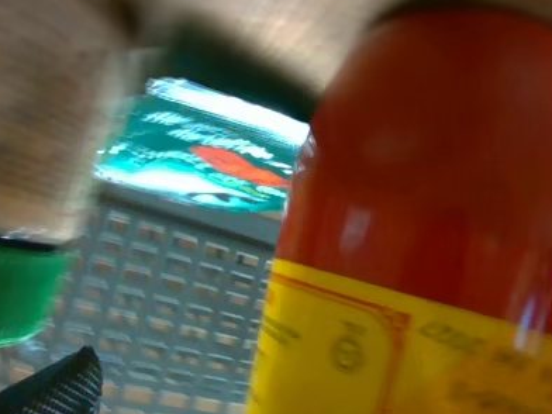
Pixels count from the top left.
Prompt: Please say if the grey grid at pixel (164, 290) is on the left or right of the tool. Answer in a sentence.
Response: In this image, the grey grid at pixel (164, 290) sits on the gripper's left.

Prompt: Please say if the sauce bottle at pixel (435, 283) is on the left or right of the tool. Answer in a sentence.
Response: In this image, the sauce bottle at pixel (435, 283) sits on the gripper's right.

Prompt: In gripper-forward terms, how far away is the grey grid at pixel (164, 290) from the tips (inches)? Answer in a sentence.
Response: The gripper's remaining advance to be level with the grey grid at pixel (164, 290) is 12.9 inches.

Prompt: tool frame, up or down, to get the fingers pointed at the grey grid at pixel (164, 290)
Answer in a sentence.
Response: In the gripper frame, the vertical direction toward the grey grid at pixel (164, 290) is down.

